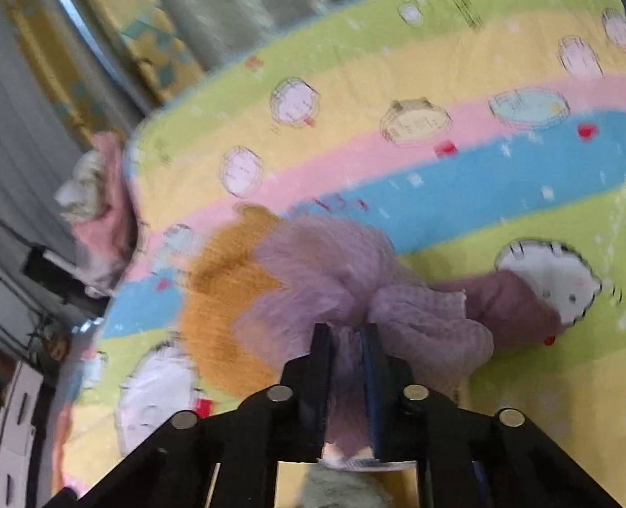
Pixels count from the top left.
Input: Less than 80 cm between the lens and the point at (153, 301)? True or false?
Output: True.
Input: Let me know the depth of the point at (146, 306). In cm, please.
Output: 41.9
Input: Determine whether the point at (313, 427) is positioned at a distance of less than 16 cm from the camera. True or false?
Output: True.
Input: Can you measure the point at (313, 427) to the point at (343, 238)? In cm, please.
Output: 9.1
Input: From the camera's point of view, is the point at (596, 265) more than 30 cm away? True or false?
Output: False.
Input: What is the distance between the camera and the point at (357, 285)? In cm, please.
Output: 13.3
